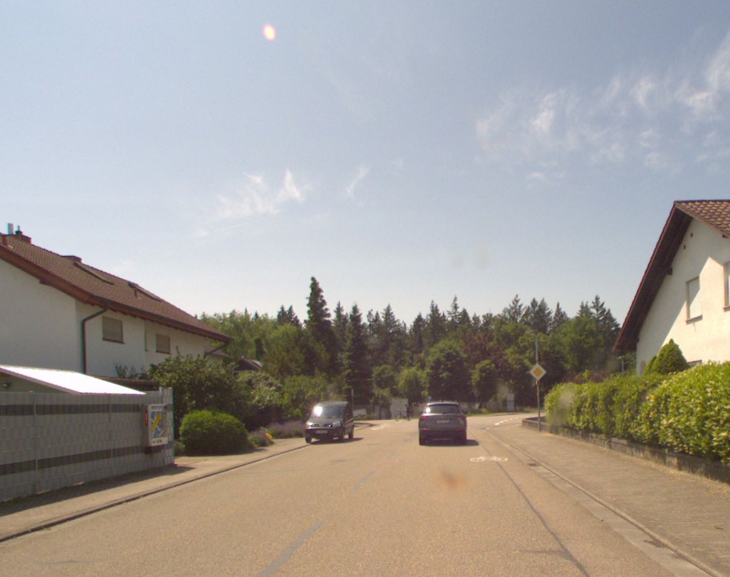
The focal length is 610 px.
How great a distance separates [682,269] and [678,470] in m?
11.8

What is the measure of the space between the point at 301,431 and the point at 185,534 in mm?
23709

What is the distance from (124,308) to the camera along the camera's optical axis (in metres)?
23.7

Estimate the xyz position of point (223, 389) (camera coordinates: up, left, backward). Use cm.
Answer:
(-369, 502, -2254)

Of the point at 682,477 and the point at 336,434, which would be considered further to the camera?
the point at 336,434

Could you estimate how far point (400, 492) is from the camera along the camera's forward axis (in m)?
10.0

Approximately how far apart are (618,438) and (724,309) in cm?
562

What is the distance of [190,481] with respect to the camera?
44.5 ft

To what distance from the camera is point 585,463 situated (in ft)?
43.5

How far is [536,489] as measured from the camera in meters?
9.73

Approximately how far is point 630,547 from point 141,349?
78.1ft

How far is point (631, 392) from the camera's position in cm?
1352

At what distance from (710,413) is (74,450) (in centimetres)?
1208

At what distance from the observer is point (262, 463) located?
1741 centimetres

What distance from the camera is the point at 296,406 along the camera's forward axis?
35604 mm

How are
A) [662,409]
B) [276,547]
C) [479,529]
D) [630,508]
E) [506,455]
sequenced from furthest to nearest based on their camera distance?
[506,455] > [662,409] > [630,508] > [479,529] > [276,547]

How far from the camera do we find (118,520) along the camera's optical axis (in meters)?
8.99

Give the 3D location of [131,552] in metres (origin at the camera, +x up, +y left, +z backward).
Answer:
(-2.87, 2.54, -6.64)

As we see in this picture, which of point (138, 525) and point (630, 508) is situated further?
point (138, 525)

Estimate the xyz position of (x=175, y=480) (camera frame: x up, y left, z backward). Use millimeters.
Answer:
(-4187, 4093, -13428)

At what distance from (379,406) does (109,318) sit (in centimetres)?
4705

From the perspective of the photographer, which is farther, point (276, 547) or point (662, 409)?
point (662, 409)

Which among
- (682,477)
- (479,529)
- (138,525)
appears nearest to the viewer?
(479,529)
